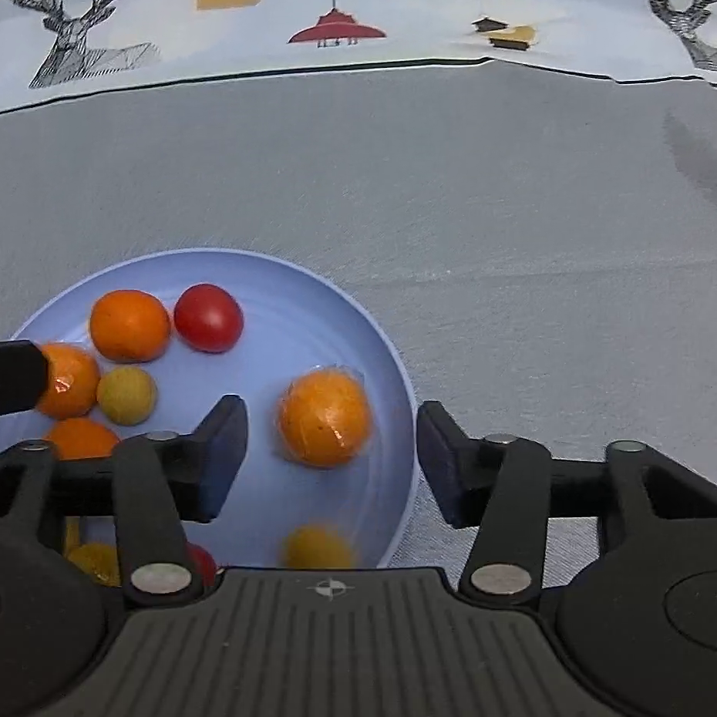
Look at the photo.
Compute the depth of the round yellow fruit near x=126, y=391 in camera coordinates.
Around 232 millimetres.
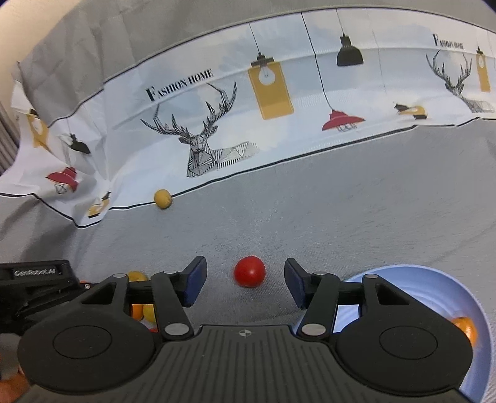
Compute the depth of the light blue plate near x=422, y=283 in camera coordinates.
Around 153 millimetres.
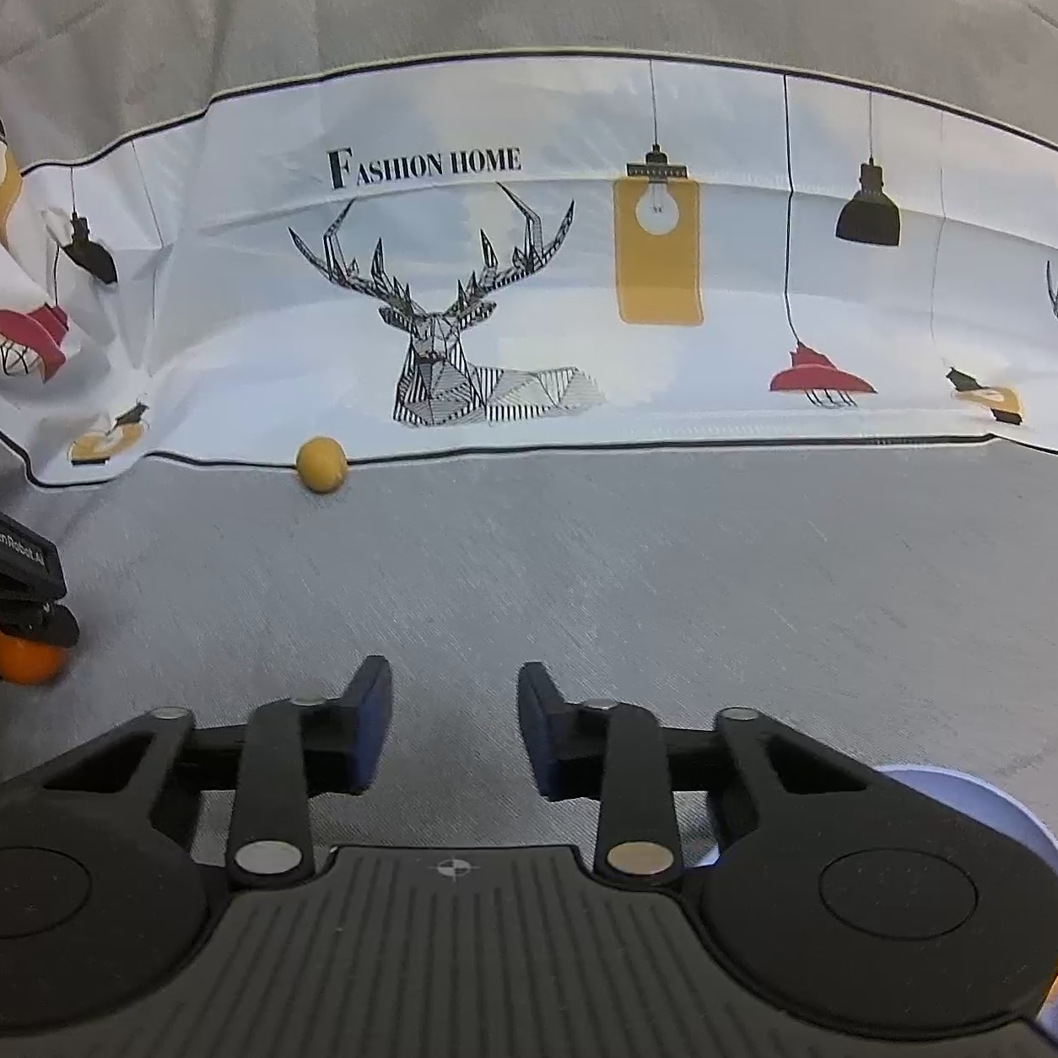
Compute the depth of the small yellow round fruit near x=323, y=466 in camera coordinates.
Around 315 millimetres.
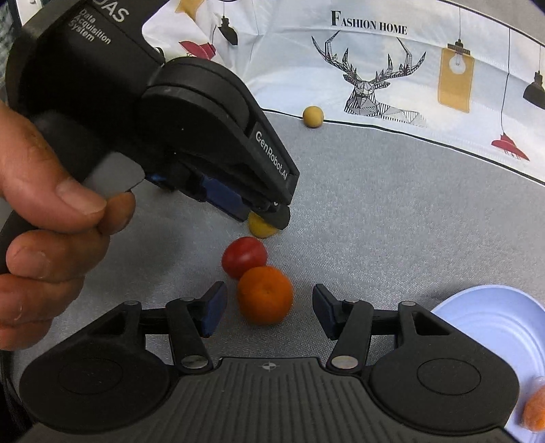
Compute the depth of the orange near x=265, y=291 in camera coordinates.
Around 143 millimetres.
